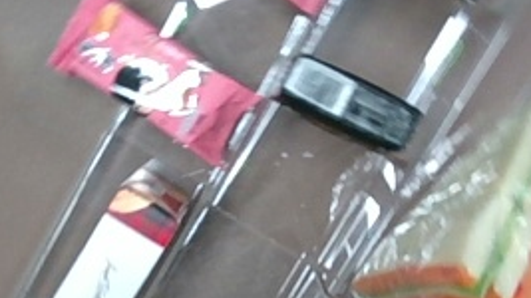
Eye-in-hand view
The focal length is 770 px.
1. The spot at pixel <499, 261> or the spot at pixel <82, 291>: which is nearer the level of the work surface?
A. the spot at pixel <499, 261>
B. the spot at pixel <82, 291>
B
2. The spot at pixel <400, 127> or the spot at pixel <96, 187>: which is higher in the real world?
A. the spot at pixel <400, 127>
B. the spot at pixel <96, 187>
A
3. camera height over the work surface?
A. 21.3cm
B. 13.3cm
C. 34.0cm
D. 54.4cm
D
